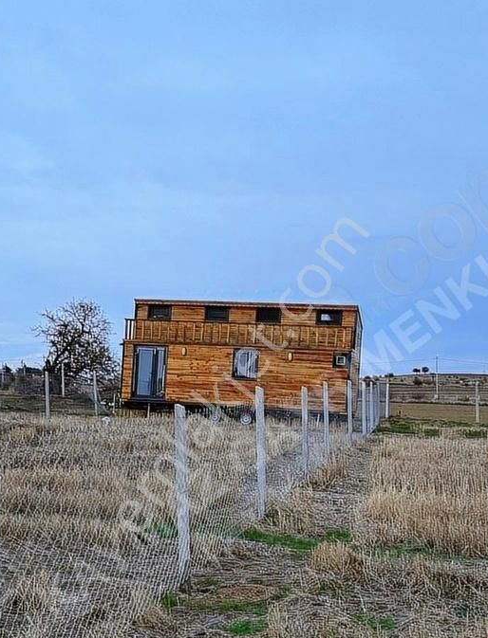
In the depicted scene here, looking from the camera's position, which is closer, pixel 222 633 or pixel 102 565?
pixel 222 633

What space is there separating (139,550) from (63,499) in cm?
173

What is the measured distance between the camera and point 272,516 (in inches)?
300

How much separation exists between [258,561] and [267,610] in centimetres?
134

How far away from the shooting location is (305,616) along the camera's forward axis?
4410 millimetres

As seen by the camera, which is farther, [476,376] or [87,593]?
[476,376]

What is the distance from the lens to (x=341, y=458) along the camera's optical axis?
12.4 m

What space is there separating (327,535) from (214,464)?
2532 mm

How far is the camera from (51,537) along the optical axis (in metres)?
6.09

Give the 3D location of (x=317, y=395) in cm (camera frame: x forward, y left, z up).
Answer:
(2254, -226, -241)

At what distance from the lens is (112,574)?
5.28 metres

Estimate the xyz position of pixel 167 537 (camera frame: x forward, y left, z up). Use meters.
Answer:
(6.31, 0.67, -1.92)

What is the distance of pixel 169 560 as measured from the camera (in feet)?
18.2

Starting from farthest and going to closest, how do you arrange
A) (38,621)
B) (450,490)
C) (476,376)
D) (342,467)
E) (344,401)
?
(476,376) > (344,401) > (342,467) > (450,490) > (38,621)

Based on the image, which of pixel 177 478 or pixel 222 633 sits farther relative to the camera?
pixel 177 478

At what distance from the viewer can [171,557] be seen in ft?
18.4

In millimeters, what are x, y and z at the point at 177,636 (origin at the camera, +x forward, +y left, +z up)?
(4144, 389, -1851)

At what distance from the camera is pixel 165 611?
179 inches

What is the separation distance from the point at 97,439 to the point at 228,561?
4719mm

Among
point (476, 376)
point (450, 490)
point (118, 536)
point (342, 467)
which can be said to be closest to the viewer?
point (118, 536)

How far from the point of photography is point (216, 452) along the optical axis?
1039 centimetres

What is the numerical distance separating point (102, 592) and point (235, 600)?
3.01 feet

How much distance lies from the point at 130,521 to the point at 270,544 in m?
1.29
